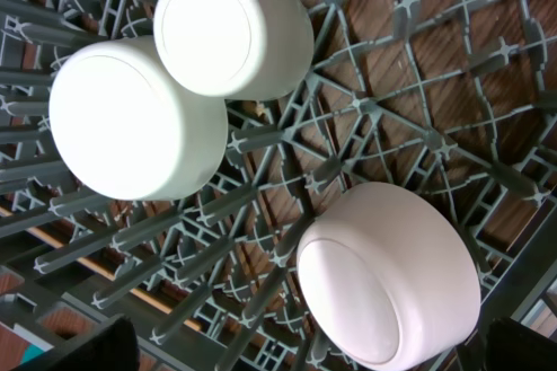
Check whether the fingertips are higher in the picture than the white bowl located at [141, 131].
no
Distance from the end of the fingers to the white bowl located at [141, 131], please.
~7.1 inches
